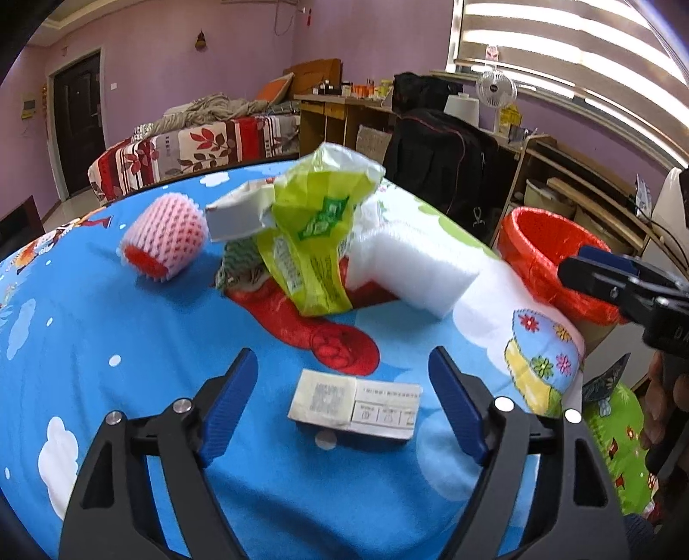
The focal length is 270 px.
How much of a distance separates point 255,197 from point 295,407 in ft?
0.480

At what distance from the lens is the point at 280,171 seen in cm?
46.3

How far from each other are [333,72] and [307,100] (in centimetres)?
56.9

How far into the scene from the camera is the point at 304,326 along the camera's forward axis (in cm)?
19.2

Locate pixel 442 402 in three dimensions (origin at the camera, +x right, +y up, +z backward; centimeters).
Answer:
(4.0, -4.9, -9.4)

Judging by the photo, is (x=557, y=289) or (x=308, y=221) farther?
(x=557, y=289)

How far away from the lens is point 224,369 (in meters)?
0.158

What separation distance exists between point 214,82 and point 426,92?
3.030 m

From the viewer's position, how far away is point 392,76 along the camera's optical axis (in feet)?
4.480

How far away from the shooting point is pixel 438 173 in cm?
80.4

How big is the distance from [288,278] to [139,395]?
0.137 m

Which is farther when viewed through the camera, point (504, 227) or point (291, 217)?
point (504, 227)

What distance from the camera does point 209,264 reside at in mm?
240

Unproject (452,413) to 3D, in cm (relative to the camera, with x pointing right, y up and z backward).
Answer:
(4.0, -4.8, -8.4)

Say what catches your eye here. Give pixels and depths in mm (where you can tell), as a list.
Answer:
- trash bin [551,254]
- green-yellow plastic bag [319,224]: 160 mm
- cartoon tablecloth [129,345]: 158 mm
- white foam block [414,263]: 193 mm
- small flat white paper box [355,405]: 127 mm
- pink foam fruit net [166,241]

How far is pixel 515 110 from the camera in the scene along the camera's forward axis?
798 millimetres

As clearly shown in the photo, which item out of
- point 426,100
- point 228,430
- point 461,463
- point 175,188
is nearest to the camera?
point 228,430

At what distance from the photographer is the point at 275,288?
214mm
